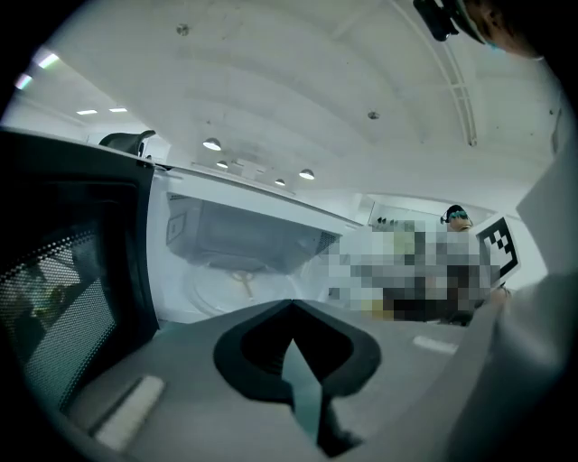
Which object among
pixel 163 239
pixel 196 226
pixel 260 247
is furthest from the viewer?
pixel 260 247

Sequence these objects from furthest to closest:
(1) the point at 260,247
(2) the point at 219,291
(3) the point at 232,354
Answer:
1. (1) the point at 260,247
2. (2) the point at 219,291
3. (3) the point at 232,354

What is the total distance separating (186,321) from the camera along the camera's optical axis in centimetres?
16.8

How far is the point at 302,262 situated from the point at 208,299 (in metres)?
0.226

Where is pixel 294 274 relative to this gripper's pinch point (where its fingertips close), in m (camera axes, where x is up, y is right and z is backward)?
(-0.063, 0.003, -0.249)

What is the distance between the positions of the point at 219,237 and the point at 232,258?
8.0 centimetres

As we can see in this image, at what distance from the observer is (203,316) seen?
0.588ft

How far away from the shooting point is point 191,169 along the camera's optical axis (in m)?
0.123

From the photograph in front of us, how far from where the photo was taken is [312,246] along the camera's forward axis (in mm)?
321

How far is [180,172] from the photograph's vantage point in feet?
0.396

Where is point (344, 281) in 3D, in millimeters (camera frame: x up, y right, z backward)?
(-104, 113, -267)

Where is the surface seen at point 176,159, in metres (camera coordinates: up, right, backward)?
(0.079, -0.124, -0.113)

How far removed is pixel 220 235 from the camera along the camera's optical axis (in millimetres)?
401

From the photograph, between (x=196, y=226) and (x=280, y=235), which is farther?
(x=280, y=235)

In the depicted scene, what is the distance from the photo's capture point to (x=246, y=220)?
0.422m

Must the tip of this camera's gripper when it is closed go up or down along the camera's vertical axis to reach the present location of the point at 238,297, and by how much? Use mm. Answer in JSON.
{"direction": "down", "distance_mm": 76}

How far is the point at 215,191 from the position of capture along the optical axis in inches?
5.61

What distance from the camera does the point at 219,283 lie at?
0.857ft

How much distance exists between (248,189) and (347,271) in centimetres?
24.0

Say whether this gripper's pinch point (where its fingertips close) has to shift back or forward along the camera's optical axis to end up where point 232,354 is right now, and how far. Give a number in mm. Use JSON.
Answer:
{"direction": "back", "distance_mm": 69}

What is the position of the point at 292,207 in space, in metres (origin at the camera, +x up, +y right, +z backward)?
(0.034, 0.002, -0.185)

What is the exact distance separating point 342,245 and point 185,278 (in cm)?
31.9

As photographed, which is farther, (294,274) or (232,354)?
(294,274)

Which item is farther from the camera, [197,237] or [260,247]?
[260,247]

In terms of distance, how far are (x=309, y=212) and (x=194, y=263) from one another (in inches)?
11.83

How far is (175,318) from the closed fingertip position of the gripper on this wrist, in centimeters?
21.6

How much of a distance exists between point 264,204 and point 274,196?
0.017 m
